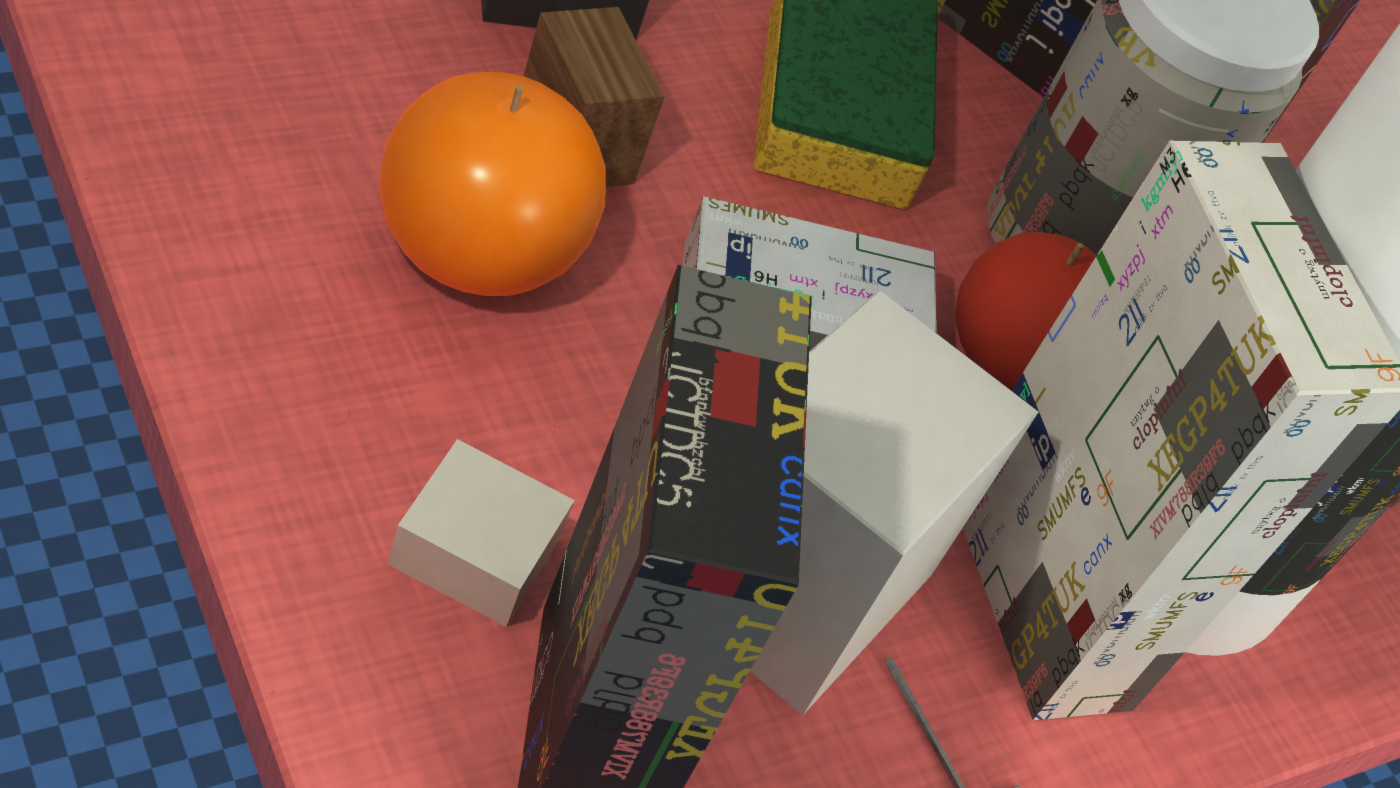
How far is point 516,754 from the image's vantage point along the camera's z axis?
596 millimetres

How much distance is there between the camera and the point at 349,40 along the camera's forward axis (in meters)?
0.765

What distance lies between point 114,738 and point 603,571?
3.471ft

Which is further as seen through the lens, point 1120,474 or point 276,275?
point 276,275

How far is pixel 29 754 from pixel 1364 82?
1163 millimetres

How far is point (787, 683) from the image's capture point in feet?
2.056

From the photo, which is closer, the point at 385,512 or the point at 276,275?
the point at 385,512

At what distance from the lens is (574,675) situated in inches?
20.49

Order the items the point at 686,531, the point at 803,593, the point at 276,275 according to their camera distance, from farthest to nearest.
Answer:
1. the point at 276,275
2. the point at 803,593
3. the point at 686,531

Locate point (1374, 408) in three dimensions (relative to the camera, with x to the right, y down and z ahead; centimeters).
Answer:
(18.3, 0.4, 53.6)

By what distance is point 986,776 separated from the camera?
25.05 inches

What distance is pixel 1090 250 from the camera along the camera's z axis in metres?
0.728

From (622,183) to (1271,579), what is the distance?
0.917 ft

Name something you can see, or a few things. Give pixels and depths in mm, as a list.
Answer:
- block [480, 532]: 614 mm
- sponge [850, 96]: 776 mm

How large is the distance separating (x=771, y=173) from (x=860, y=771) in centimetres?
25.9

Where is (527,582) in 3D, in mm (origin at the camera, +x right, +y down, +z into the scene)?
(-54, 59, 617)

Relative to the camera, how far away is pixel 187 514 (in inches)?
24.44

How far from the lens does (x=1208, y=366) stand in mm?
557
